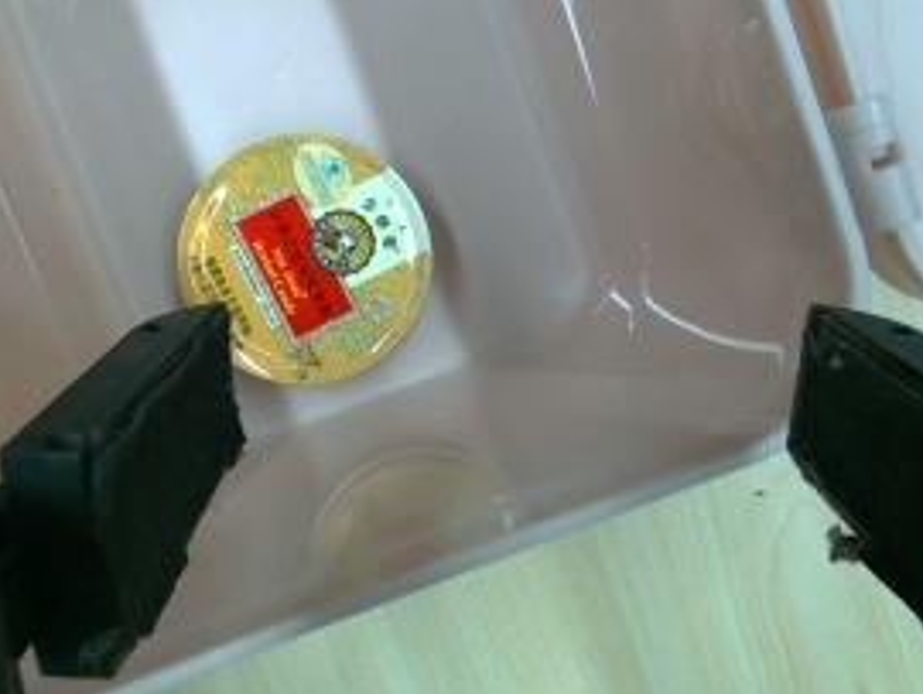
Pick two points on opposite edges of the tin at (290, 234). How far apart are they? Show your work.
True span ≈ 6.9 cm
Edge pixels: (230, 158), (385, 354)
Span in pixels = √((385 − 230)² + (354 − 158)²) = 250 px
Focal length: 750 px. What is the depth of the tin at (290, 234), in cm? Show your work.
Distance from the camera = focal length × true span ÷ span in pixels = 750 × 6.9 ÷ 250 = 20.7 cm
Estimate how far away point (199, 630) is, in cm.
10.9
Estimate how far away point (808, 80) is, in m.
0.109
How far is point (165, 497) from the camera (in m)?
0.079
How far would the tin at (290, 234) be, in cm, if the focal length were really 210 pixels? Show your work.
Distance from the camera = focal length × true span ÷ span in pixels = 210 × 6.9 ÷ 250 = 5.8 cm
